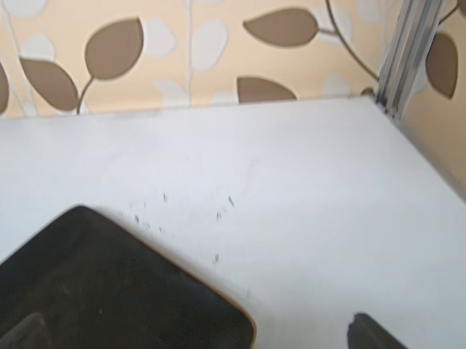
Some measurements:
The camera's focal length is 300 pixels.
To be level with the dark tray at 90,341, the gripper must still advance 7cm.
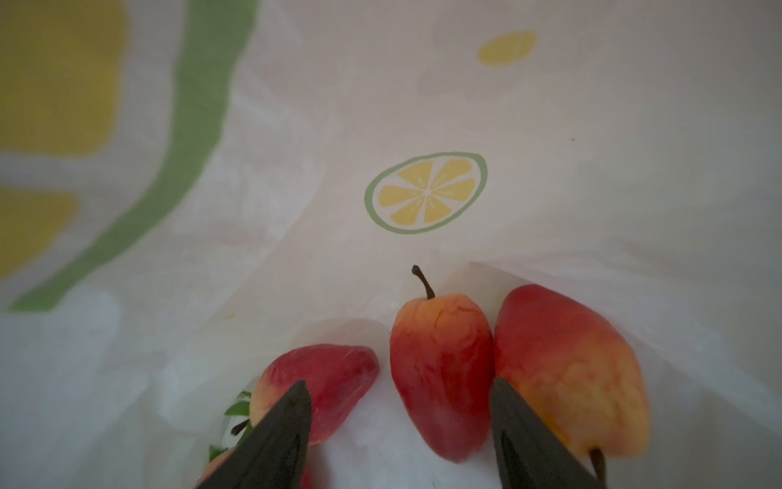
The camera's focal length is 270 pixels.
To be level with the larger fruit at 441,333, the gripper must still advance 4cm.
